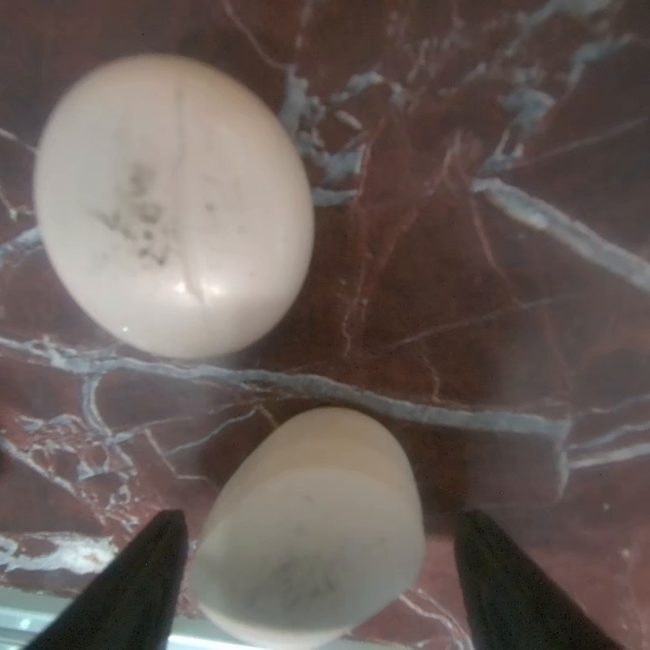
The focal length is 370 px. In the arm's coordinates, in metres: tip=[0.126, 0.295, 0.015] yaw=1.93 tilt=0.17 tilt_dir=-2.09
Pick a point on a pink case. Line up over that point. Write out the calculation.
Pink case: pixel (309, 562)
Spot straight below the gripper: (320, 528)
Error right in the image ≈ 0.000 m
Error up in the image ≈ 0.011 m (measured parallel to the ground, though from here the point appears below the landing spot)
Image right, in the arm's axes = (cos(yaw), sin(yaw)) = (cos(1.93), sin(1.93)) = (-0.352, 0.936)
Image up, in the arm's axes = (-sin(yaw), cos(yaw)) = (-0.936, -0.352)
Move = error right · image right + error up · image up = 0.000 · (-0.352, 0.936) + 0.011 · (-0.936, -0.352) = (-0.010, -0.004) m
New position = tip + move = (0.126, 0.295) + (-0.010, -0.004) = (0.116, 0.291) m
Length of the move = √((-0.010)² + (-0.004)²) = 0.011 m
Lined up to begin with (within 0.02 m)? 0.011 < 0.02, so yes
